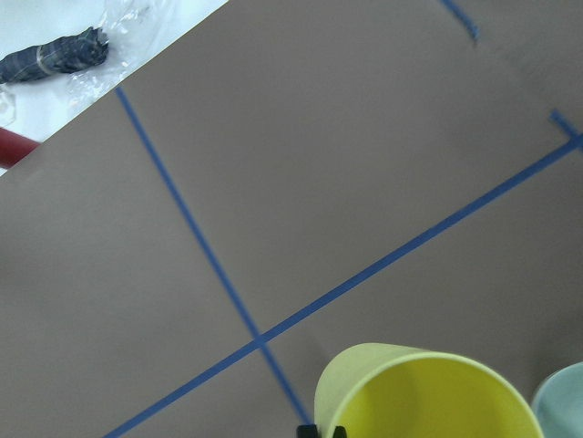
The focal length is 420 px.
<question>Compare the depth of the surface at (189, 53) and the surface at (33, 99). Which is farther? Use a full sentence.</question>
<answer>In terms of distance to the camera, between the surface at (189, 53) and the surface at (33, 99) the larger belongs to the surface at (33, 99).</answer>
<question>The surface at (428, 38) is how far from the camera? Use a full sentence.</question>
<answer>The distance from the camera to the surface at (428, 38) is 47.5 cm.</answer>
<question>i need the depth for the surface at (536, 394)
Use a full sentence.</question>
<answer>Measured from the camera, the surface at (536, 394) is 38.7 cm away.</answer>
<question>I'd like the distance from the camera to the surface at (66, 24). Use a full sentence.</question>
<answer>In this image, the depth of the surface at (66, 24) is roughly 73.2 cm.</answer>
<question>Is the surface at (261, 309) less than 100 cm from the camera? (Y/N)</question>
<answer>Y</answer>
